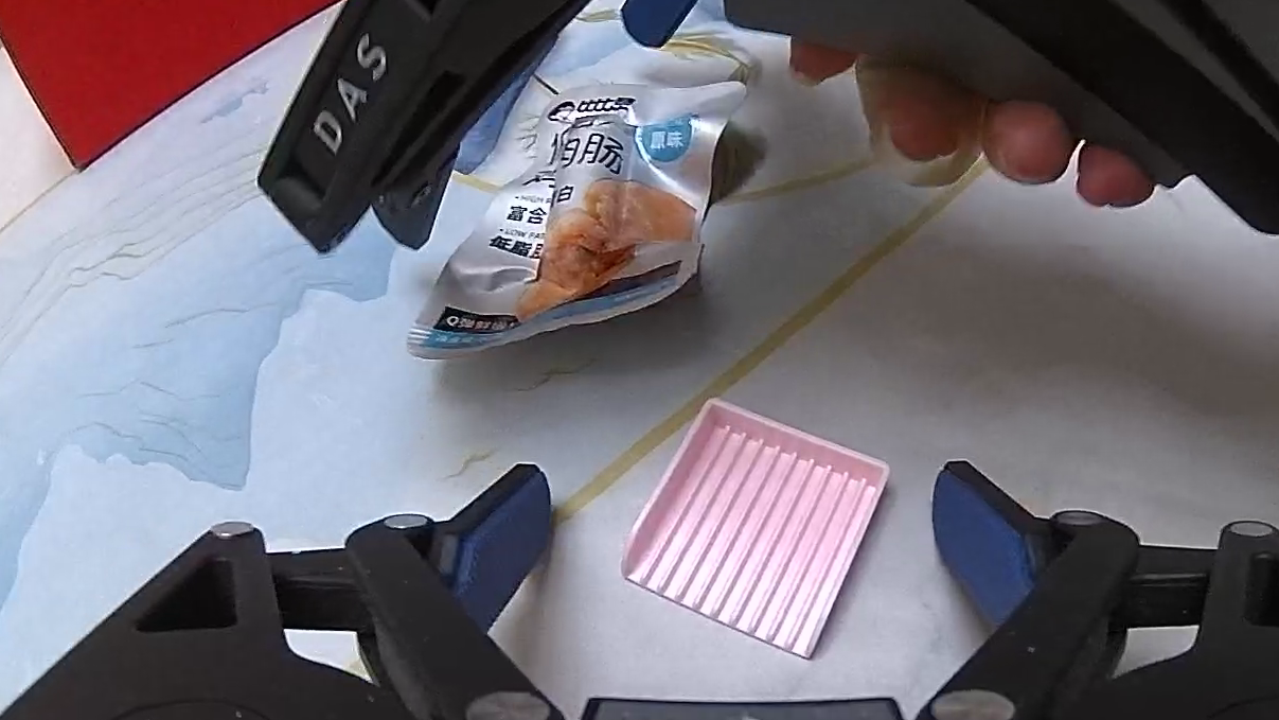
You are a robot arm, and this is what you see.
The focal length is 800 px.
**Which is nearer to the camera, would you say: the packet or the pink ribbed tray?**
the pink ribbed tray

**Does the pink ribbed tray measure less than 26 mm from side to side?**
no

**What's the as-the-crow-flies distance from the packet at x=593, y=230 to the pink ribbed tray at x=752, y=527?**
83 mm

